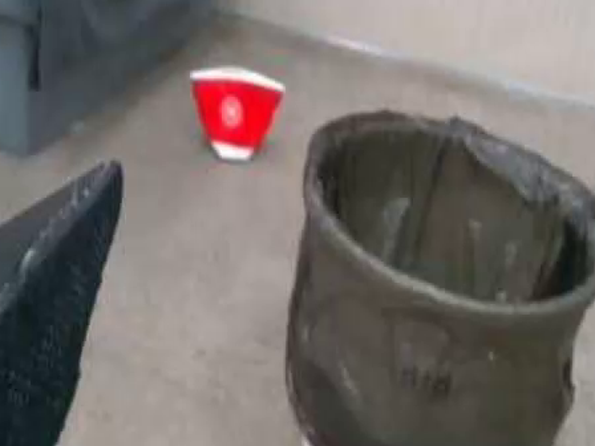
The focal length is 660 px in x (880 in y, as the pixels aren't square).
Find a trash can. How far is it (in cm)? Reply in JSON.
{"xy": [452, 268], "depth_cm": 66.7}
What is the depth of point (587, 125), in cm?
152.2
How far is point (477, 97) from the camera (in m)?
1.545
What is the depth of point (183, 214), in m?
0.970
